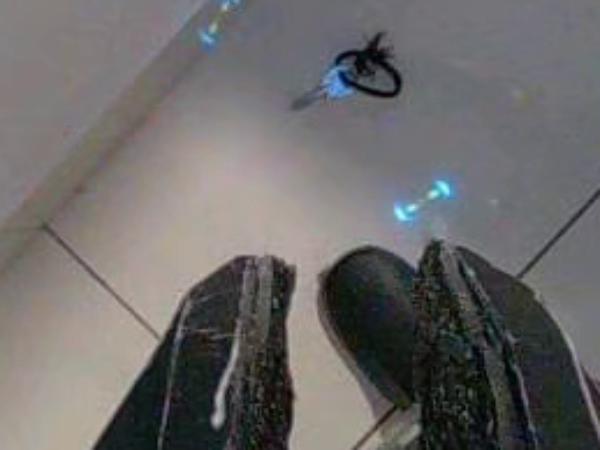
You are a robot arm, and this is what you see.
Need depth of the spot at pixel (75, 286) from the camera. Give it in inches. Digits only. 26.8
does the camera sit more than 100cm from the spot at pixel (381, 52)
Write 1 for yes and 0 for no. 0
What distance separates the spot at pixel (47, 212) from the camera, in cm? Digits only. 64.7
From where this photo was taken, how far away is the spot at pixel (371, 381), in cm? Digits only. 69.1
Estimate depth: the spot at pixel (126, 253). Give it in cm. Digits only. 68.4
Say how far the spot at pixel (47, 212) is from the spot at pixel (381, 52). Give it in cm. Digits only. 26.2
